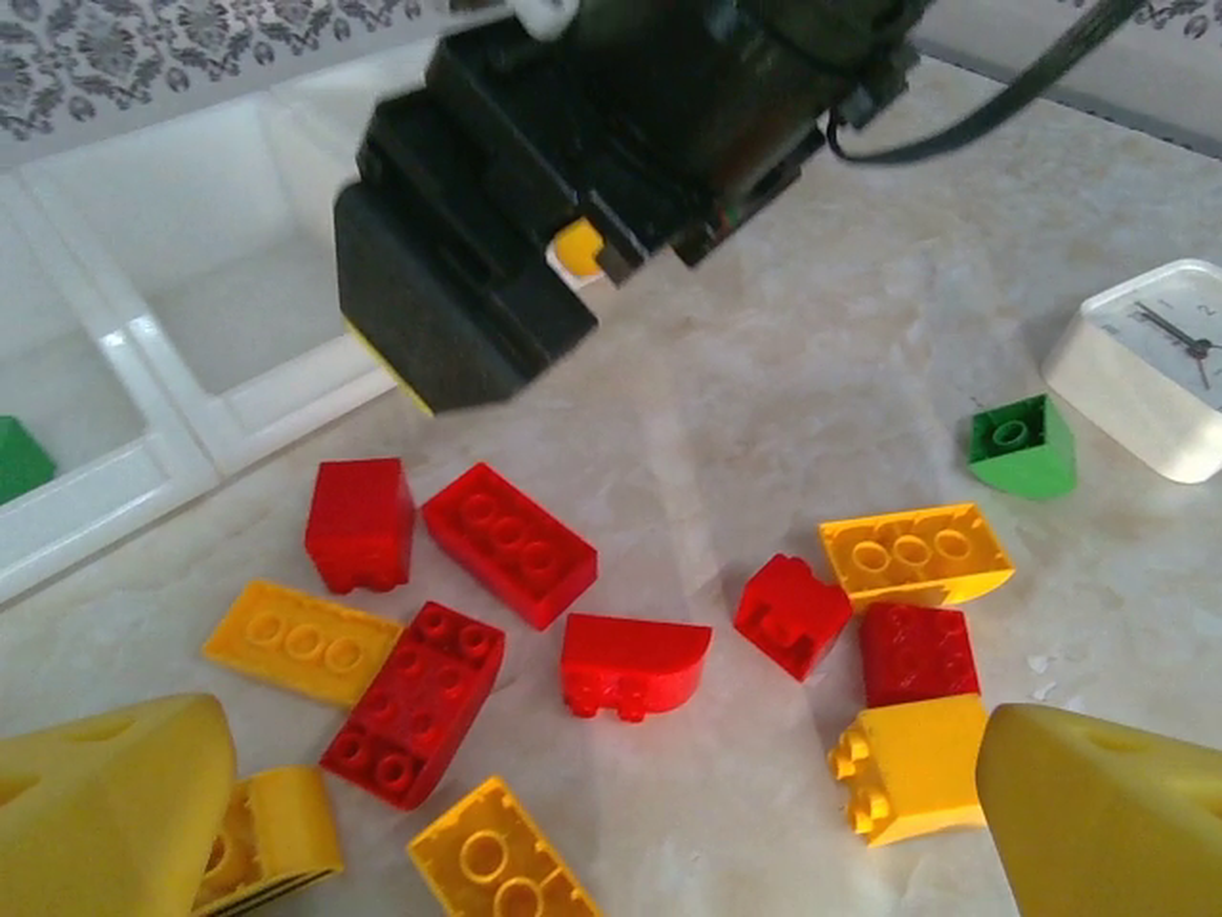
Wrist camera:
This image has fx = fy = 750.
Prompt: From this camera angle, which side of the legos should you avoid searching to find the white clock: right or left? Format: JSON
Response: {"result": "left"}

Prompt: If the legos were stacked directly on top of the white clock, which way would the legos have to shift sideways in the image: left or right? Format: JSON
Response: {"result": "right"}

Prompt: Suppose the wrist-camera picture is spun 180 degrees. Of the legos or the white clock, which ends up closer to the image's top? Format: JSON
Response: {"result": "the legos"}

